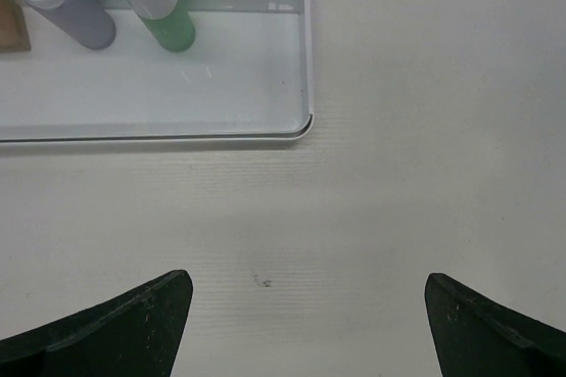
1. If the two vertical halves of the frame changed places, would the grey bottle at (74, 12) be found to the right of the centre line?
Yes
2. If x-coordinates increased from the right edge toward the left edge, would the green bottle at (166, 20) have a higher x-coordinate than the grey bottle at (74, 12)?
No
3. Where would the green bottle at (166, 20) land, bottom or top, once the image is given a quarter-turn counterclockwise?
Bottom
